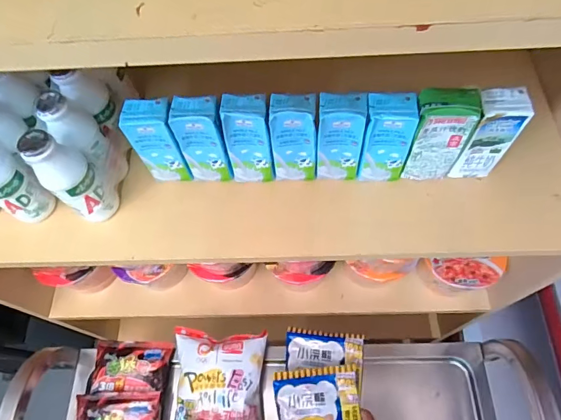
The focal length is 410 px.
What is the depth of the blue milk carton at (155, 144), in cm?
47.7
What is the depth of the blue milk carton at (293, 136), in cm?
47.0
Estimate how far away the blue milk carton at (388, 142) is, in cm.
46.3
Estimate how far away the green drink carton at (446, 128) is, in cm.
45.6
